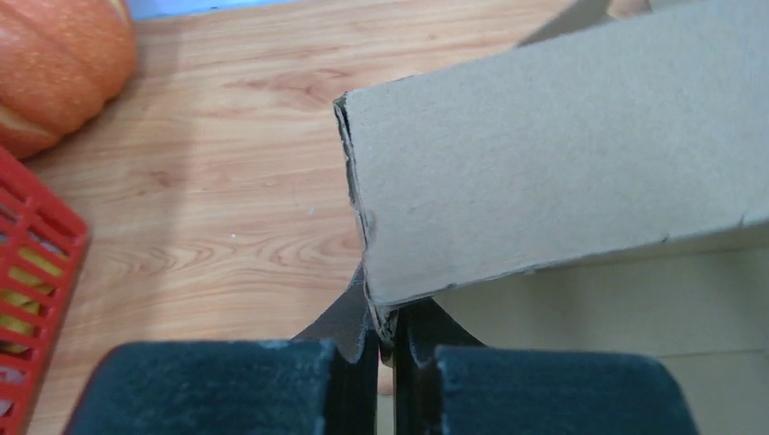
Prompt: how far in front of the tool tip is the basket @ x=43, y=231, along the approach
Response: roughly 81 millimeters

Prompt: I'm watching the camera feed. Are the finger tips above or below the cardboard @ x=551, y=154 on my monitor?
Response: below

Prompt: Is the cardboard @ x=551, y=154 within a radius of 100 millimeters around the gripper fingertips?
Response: yes

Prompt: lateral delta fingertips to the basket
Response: 239 millimeters left

